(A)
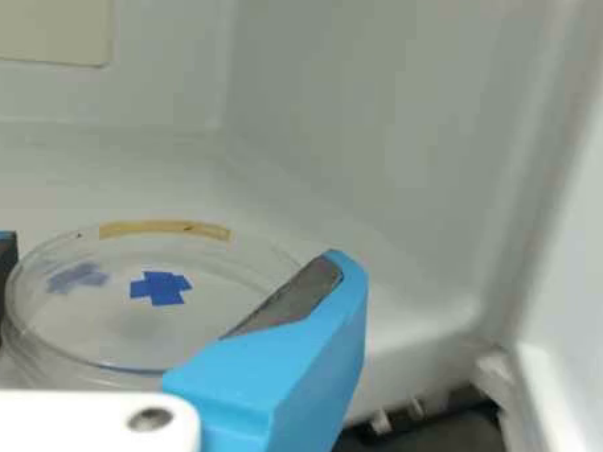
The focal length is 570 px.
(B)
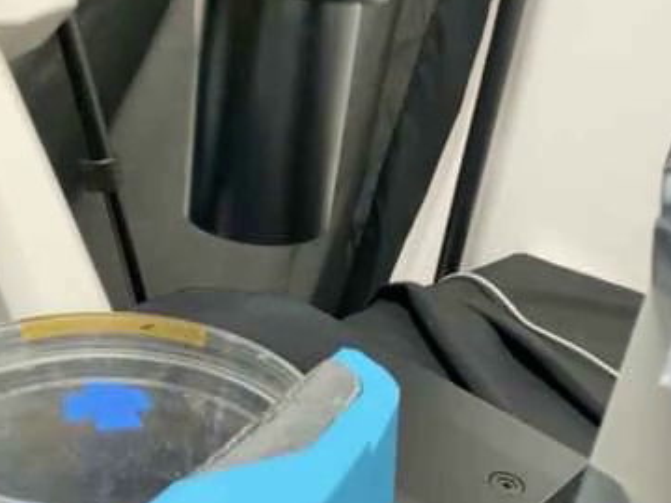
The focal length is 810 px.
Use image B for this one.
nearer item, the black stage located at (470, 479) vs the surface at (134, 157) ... black stage located at (470, 479)
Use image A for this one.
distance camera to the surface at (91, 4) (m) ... 0.364
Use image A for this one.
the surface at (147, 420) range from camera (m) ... 0.069
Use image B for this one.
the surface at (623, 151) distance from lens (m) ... 0.939
